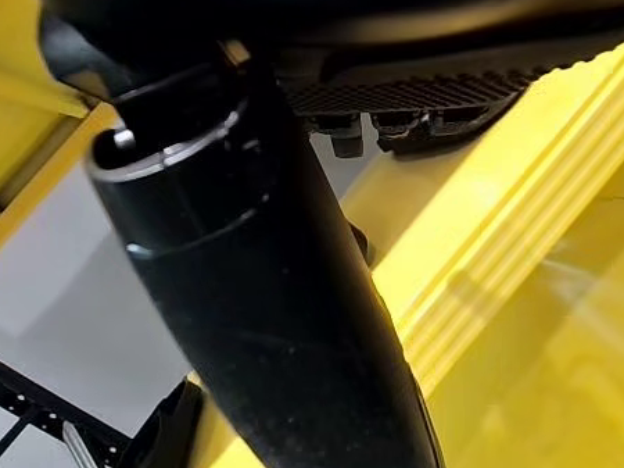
point-to-point distance point (325,84)–point (370,177) (centimetres): 56
distance from camera to point (370,177) (centimetres): 62
farther target (point (280,300), point (587,454)): point (587,454)
depth reading for point (594,377) (centimetres): 48
point (325,84) camera distance (centimetres): 7
point (217,385) distance to camera (centimetres): 7
point (341,343) distance from viewpoint (centimetres): 7
